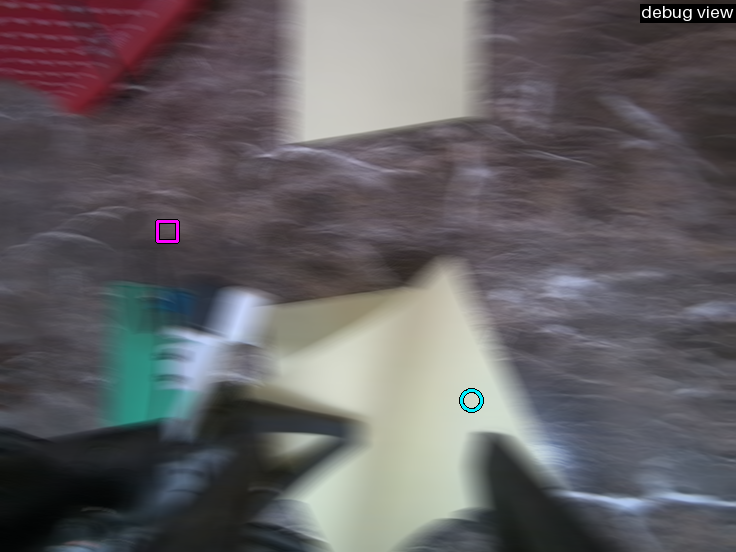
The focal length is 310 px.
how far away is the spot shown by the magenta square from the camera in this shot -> around 40.7 cm
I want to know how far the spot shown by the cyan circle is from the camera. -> around 24.2 cm
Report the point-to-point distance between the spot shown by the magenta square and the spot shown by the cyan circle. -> around 40.8 cm
